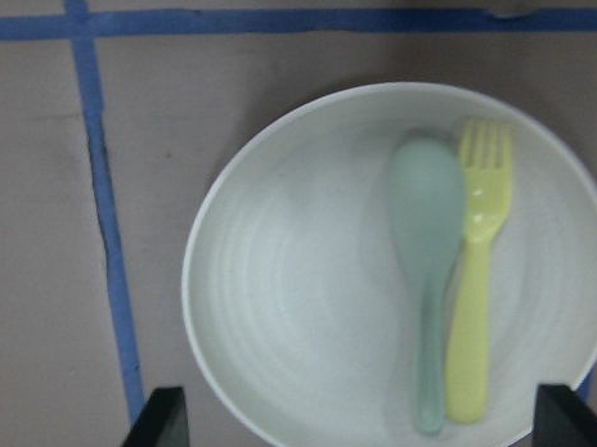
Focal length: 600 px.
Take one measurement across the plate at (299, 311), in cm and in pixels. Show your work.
Physical size ≈ 19.4 cm
Edges: (244, 423), (549, 134)
Size in pixels = √((549 − 244)² + (423 − 134)²) = 420 px
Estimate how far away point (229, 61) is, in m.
0.26
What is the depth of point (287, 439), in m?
0.31
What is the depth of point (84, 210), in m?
0.28
